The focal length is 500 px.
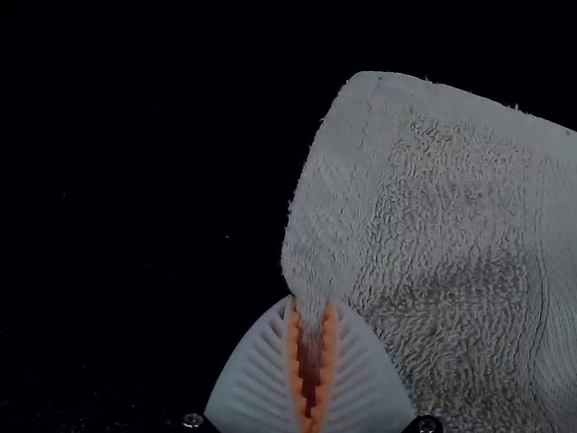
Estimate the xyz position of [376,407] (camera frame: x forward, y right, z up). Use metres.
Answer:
(0.107, 0.014, -0.042)

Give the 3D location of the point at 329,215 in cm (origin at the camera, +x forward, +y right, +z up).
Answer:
(14.9, 0.4, 0.3)

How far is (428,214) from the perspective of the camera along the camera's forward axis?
15.0cm

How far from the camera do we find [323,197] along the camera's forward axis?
5.92 inches

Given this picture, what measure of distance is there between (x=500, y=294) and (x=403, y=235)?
0.036 meters

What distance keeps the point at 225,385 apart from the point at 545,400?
0.323 feet

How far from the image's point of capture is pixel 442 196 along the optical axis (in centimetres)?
15.2

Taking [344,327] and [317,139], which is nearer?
[344,327]

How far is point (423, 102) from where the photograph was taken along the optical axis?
0.535 ft

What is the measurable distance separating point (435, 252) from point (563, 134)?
73 mm

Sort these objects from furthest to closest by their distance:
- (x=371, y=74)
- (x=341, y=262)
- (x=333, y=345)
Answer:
1. (x=371, y=74)
2. (x=341, y=262)
3. (x=333, y=345)

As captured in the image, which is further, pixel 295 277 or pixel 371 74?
pixel 371 74

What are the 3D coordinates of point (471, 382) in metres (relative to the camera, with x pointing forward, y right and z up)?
(0.136, 0.047, -0.047)

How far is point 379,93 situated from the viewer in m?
0.165

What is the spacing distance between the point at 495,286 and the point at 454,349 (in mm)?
24

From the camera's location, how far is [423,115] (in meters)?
0.161

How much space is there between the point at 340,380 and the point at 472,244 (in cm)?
6.3

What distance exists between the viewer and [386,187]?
0.153 m

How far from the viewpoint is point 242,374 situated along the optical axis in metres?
0.113

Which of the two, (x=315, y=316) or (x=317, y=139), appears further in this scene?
(x=317, y=139)

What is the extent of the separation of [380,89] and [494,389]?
0.106 m

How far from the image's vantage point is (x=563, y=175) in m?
0.156

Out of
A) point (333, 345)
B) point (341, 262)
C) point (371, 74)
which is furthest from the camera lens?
point (371, 74)
